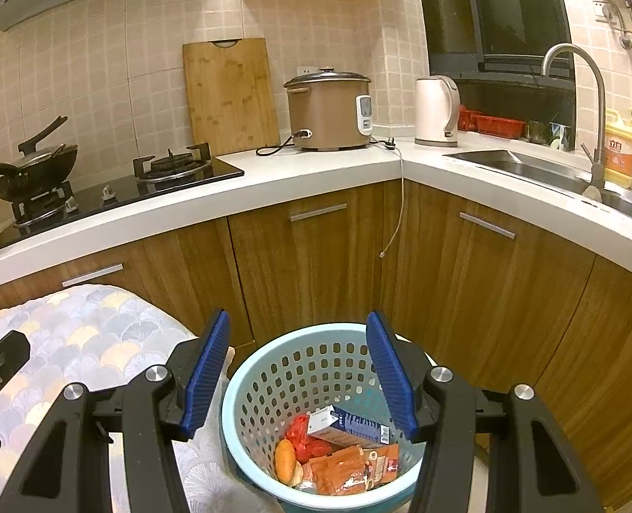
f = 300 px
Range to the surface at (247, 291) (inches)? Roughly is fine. It's 26 in away.
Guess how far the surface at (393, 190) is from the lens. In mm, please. It's about 733 mm away.
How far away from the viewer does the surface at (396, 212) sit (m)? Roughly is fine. I'd say 0.77 m.
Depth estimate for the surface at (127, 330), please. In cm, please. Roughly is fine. 35 cm, roughly.
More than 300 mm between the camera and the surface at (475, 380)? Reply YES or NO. YES
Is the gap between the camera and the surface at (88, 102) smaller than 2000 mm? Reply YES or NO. YES
